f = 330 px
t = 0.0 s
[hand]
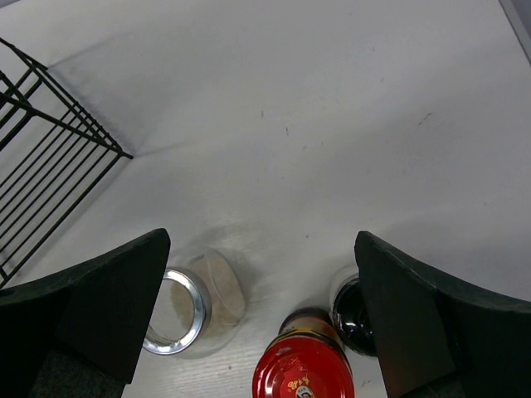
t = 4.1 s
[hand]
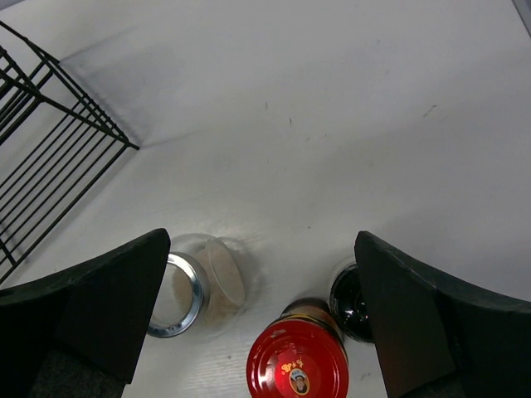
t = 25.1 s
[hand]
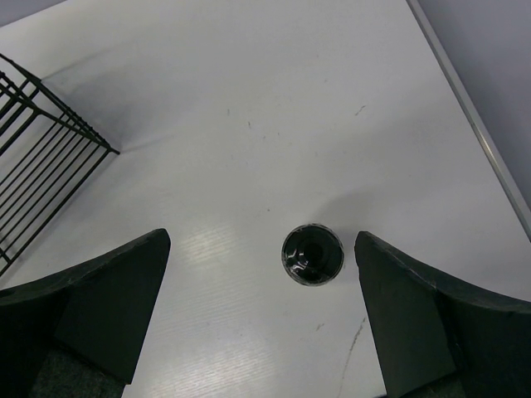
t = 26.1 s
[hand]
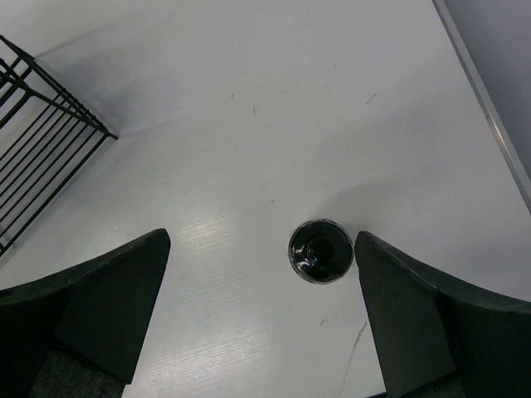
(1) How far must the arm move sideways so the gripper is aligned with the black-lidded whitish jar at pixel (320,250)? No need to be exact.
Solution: 46 mm to the right.
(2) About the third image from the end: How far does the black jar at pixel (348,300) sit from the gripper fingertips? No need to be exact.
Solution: The gap is 111 mm.
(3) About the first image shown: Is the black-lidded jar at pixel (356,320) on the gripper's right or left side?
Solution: The answer is right.
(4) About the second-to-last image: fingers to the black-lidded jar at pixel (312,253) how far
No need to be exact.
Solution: Looks like 156 mm.
